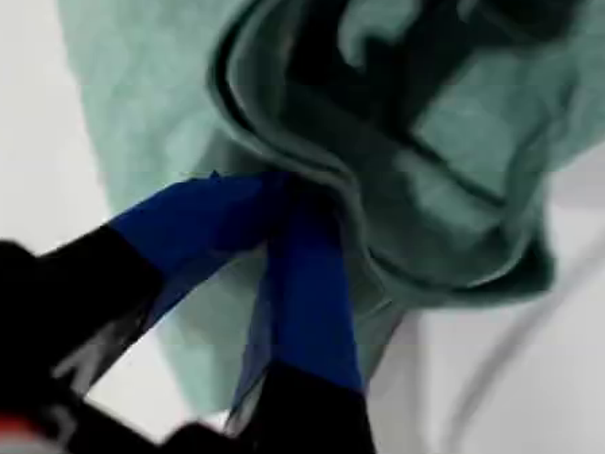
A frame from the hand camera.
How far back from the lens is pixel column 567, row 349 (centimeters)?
21.4cm
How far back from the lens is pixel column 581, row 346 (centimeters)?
21.3cm
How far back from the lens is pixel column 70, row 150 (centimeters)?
25.1cm
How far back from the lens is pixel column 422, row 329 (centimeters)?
22.5cm
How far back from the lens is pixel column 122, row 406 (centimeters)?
26.7cm
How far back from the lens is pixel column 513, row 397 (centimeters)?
22.2cm
